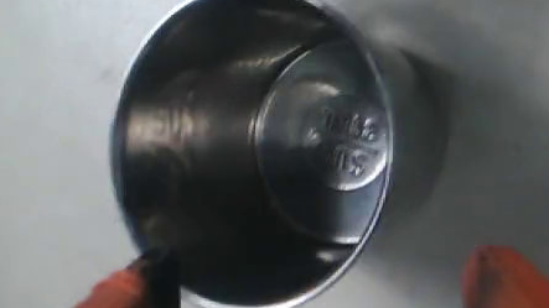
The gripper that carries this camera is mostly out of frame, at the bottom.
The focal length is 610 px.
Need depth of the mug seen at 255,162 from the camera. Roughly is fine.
22 centimeters
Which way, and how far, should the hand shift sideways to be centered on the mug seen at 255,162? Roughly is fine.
left: 3 centimeters
